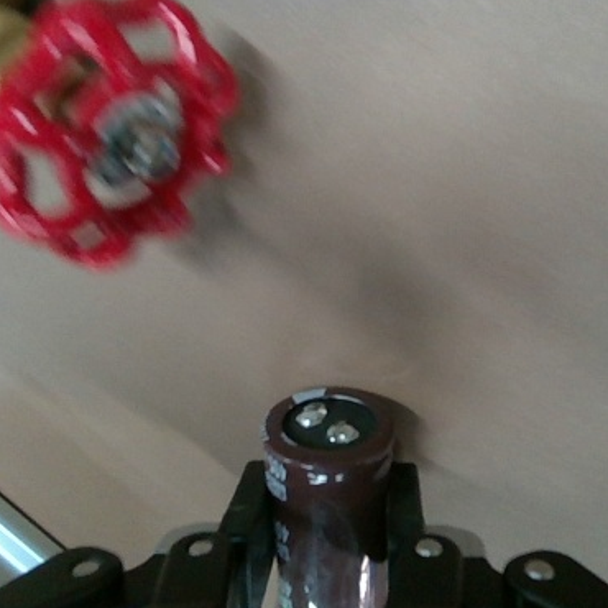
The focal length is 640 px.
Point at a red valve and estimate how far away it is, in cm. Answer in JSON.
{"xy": [140, 119], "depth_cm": 11.1}
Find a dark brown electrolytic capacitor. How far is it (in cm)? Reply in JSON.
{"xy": [329, 434], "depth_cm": 14.1}
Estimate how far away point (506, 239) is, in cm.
13.7
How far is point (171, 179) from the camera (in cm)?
12.6
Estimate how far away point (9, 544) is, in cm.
19.1
